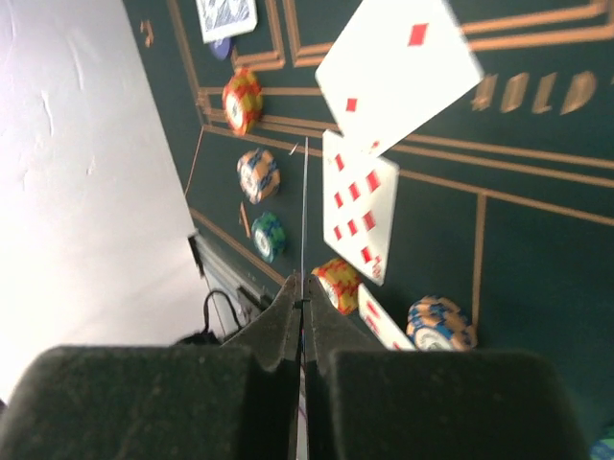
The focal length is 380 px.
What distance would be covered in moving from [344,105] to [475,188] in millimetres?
88

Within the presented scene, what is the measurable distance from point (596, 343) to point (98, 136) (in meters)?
0.648

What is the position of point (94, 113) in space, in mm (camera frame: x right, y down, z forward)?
(-325, -184, 569)

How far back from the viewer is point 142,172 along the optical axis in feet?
2.081

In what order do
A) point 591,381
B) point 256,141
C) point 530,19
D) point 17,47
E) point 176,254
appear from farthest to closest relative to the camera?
point 176,254 → point 17,47 → point 256,141 → point 591,381 → point 530,19

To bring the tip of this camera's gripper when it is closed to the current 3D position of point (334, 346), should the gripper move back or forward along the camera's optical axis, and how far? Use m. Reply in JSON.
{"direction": "back", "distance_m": 0.070}

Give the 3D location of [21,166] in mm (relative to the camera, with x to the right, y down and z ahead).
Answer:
(-417, -99, 542)

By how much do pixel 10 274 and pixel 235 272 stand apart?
356mm

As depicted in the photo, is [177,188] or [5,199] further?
[177,188]

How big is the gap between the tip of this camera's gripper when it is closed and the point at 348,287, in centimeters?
12.1

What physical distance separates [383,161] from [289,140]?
0.320 feet

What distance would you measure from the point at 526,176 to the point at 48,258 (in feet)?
2.240

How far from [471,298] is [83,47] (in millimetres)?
612

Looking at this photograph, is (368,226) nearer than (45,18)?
Yes

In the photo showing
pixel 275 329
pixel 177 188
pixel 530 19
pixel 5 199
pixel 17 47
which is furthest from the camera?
pixel 177 188

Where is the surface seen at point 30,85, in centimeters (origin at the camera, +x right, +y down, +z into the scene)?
(-38.6, -20.6, 51.7)

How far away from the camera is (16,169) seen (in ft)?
1.769

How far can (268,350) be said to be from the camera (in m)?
0.077

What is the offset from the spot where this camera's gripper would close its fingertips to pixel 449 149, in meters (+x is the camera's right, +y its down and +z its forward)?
(0.064, -0.057, 0.015)

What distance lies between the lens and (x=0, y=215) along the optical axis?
0.547m

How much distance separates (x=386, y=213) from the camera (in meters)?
0.217

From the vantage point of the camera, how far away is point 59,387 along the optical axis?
32 mm

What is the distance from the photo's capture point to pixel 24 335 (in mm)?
618

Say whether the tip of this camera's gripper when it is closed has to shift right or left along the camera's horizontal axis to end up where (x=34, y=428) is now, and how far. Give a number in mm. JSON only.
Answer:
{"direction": "left", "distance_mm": 20}

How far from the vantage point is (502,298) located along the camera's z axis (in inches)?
6.72

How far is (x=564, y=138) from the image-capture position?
0.124 meters

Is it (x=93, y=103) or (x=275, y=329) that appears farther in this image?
(x=93, y=103)
